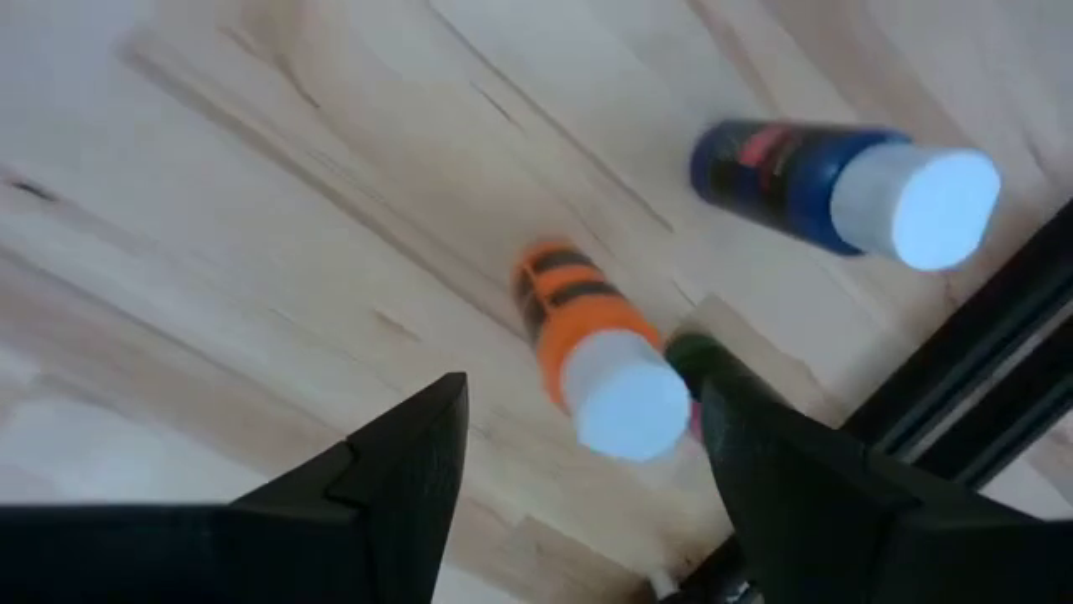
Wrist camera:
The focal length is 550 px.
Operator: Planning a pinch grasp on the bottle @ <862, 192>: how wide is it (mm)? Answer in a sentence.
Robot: The width across the bottle @ <862, 192> works out to 31 millimeters.
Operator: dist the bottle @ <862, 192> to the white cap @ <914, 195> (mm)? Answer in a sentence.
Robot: In the real scene, the bottle @ <862, 192> and the white cap @ <914, 195> are separated by 12 millimeters, point to point.
